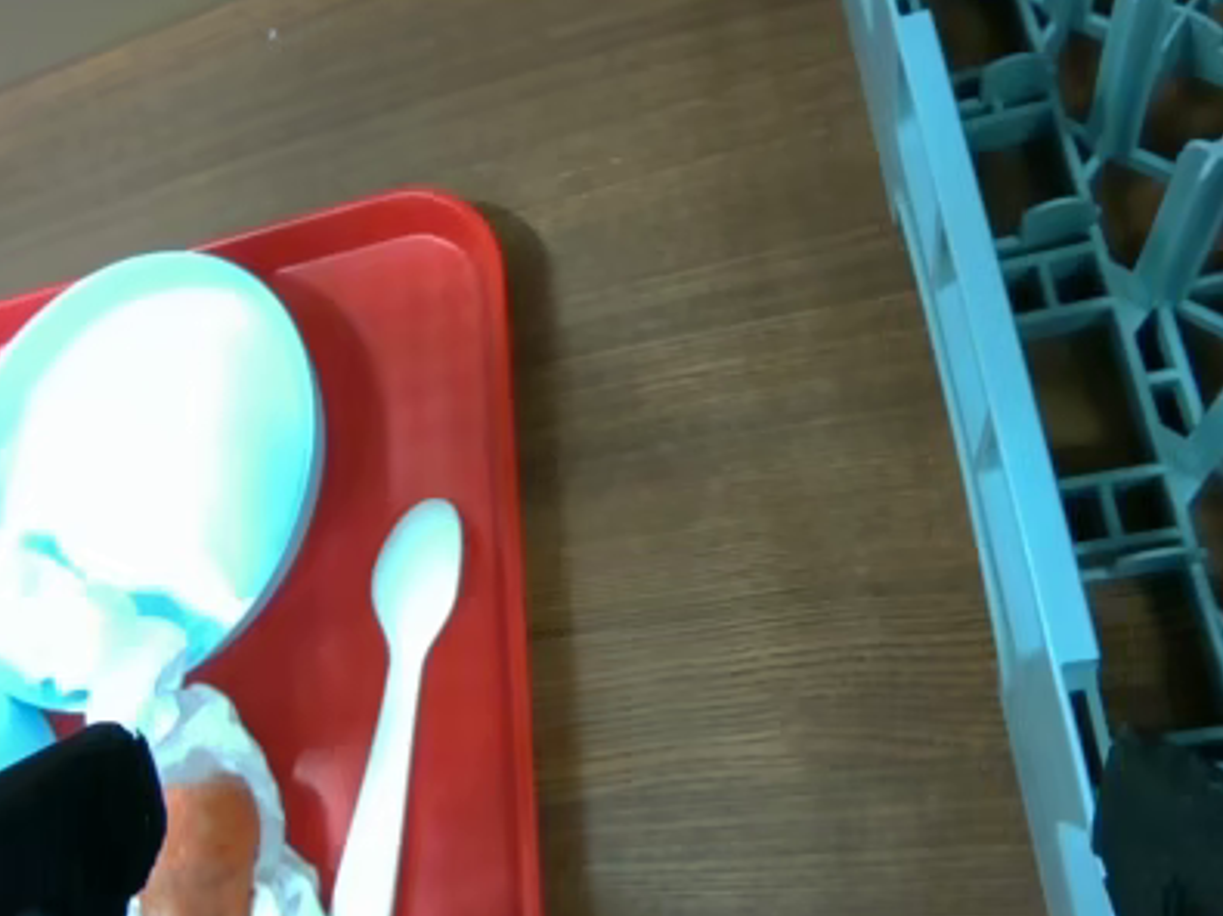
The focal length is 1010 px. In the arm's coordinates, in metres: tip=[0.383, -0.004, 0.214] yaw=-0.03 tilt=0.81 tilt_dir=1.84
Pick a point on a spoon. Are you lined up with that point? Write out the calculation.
Spoon: pixel (416, 580)
Going straight down, the gripper lands at: (840, 764)
Offset right in the image: about -0.141 m
Offset up in the image: about 0.060 m
Image right, in the arm's axes = (cos(yaw), sin(yaw)) = (cos(-0.03), sin(-0.03)) = (1.000, -0.030)
Image up, in the arm's axes = (-sin(yaw), cos(yaw)) = (0.030, 1.000)
Move = offset right * image right + offset up * image up = -0.141 * (1.000, -0.030) + 0.060 * (0.030, 1.000) = (-0.139, 0.064) m
Target = tip + move = (0.383, -0.004) + (-0.139, 0.064) = (0.244, 0.060) m
Length of the move = sqrt((-0.139)^2 + 0.064^2) = 0.153 m
Lined up (within 0.02 m)? 0.153 >= 0.02, so no
